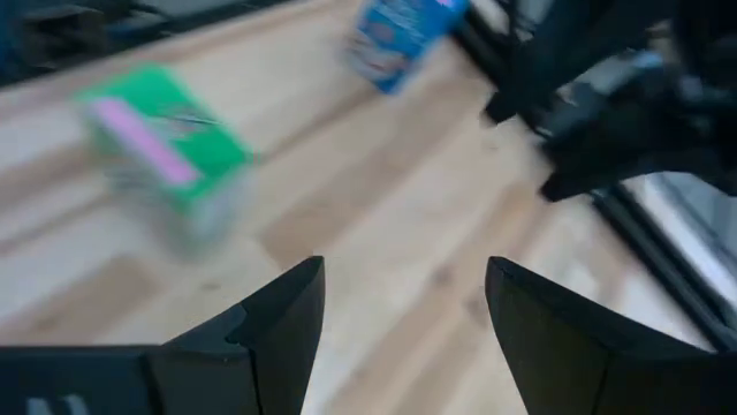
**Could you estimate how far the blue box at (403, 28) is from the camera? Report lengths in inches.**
Roughly 14.1 inches

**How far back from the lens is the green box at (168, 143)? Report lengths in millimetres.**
Roughly 176 millimetres

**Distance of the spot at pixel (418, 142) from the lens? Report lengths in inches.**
Roughly 16.8 inches

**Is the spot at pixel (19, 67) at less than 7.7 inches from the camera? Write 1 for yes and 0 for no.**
0

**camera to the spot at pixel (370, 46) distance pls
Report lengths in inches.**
Roughly 15.4 inches

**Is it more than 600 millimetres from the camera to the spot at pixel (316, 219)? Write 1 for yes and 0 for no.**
0

